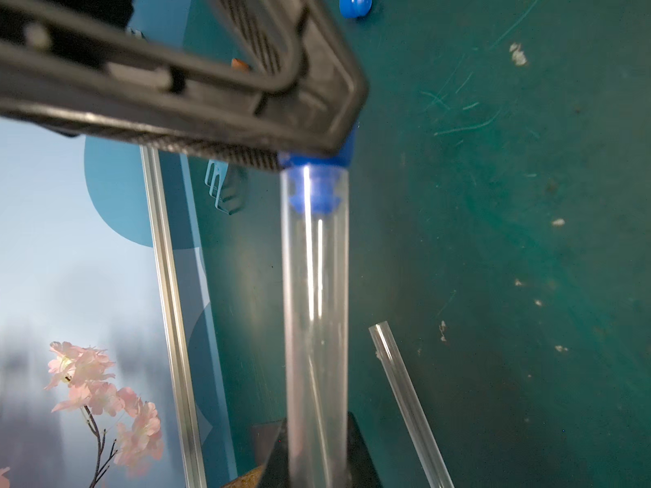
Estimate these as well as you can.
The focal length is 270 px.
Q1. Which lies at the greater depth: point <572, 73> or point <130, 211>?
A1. Looks like point <130, 211>.

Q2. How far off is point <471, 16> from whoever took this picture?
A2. 15.7 cm or so.

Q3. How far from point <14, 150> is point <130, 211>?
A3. 18.8 cm

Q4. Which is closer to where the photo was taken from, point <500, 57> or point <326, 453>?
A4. Point <326, 453> sits closer.

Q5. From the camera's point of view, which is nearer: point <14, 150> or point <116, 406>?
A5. Going with point <116, 406>.

